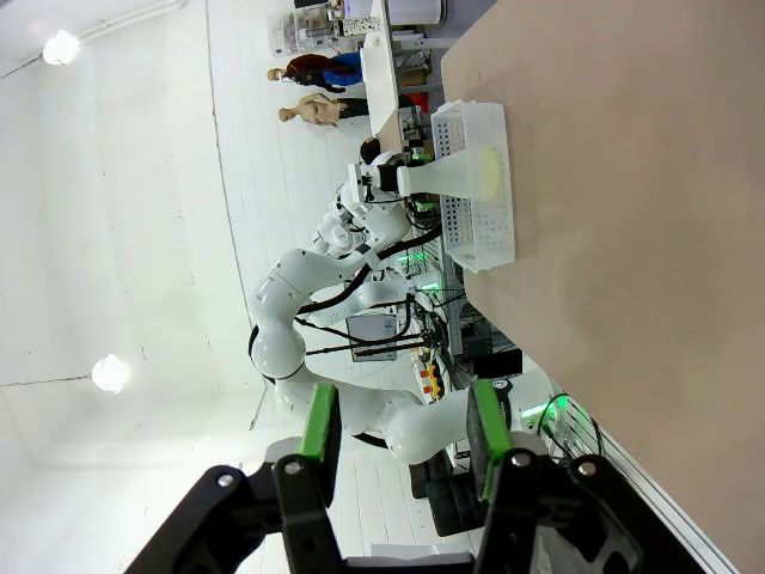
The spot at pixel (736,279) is zero inches above the table.
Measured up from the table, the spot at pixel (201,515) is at thirteen inches.
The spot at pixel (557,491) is ten inches above the table.
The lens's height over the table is eleven inches.
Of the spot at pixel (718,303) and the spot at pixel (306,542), the spot at pixel (306,542) is higher.
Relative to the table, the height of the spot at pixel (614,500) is nine inches.
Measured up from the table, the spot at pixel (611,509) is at nine inches.
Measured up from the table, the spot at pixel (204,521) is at thirteen inches.
